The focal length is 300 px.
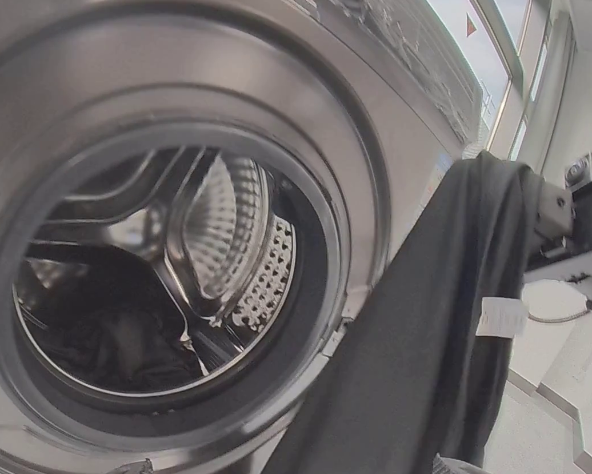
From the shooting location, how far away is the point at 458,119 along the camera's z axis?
13.09 inches

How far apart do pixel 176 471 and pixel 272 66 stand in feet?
1.351

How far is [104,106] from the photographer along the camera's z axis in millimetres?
150

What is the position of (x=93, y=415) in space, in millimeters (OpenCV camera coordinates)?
(-195, 159, 210)

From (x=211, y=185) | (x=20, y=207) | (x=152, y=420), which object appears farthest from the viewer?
(x=211, y=185)

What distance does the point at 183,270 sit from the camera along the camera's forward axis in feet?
1.726

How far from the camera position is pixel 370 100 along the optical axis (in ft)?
0.830

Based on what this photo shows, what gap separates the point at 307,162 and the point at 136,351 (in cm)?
32.2

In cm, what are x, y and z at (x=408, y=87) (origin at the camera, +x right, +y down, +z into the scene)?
(10.5, -14.6, 27.0)

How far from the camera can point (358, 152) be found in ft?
0.890

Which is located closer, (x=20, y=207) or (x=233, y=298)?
(x=20, y=207)

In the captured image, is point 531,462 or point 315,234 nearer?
point 315,234

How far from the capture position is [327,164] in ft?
0.849

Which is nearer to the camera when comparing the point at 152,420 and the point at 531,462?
the point at 152,420

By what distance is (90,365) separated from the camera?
0.332 metres

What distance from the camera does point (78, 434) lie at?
18.3 centimetres

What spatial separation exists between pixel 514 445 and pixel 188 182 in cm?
164.9

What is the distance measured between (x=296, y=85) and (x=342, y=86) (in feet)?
0.131

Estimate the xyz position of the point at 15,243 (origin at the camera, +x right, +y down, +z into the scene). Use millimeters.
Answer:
(-161, -7, 133)

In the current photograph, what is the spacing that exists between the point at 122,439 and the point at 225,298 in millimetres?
365

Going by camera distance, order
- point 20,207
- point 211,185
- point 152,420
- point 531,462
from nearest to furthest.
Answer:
point 20,207 → point 152,420 → point 211,185 → point 531,462

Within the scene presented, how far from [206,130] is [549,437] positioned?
216.9 centimetres

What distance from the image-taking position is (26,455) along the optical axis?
0.150 m
